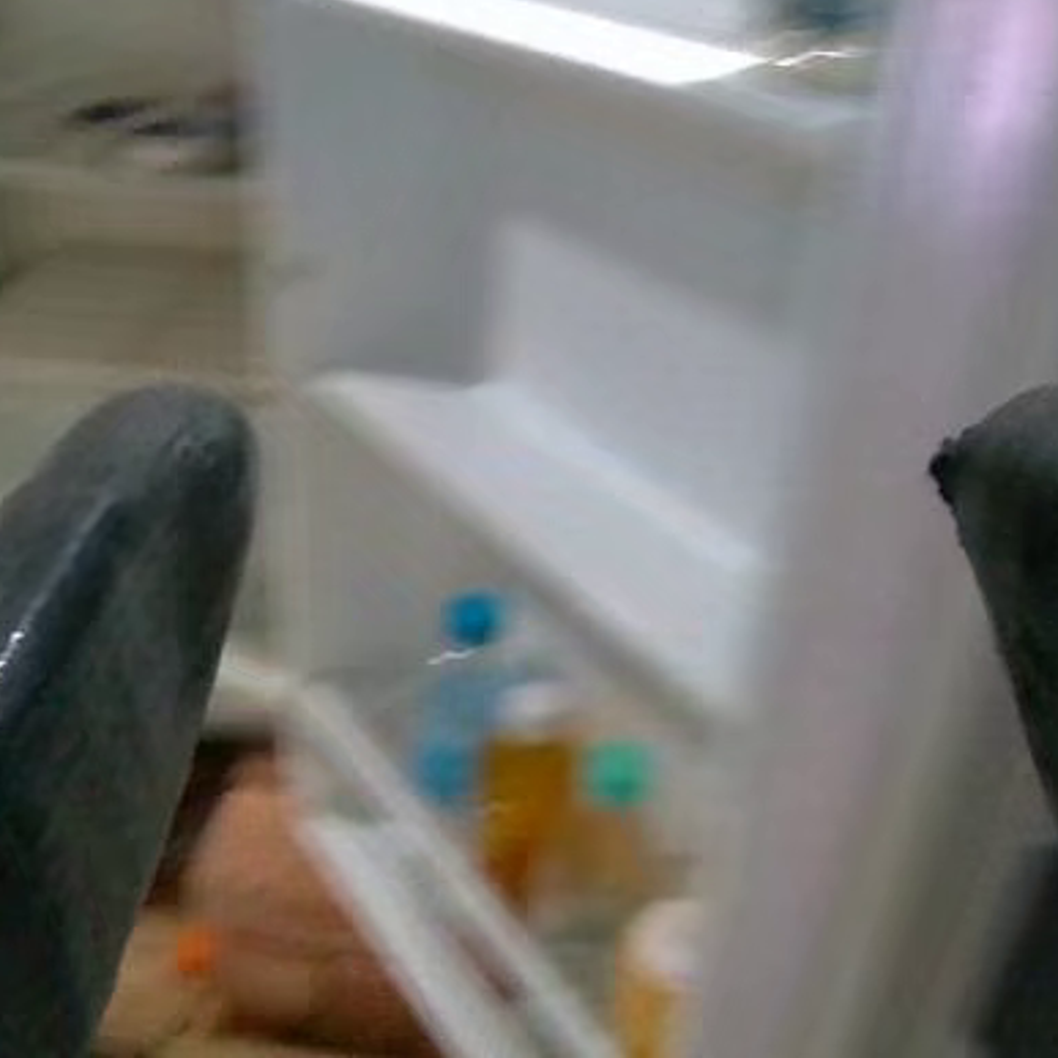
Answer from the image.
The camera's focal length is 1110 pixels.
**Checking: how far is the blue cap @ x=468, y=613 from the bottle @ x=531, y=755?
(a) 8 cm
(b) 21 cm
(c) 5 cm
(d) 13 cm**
a

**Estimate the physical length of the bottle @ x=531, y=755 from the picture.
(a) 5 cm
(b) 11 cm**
b

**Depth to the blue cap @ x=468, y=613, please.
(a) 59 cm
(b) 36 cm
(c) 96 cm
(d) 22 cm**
a

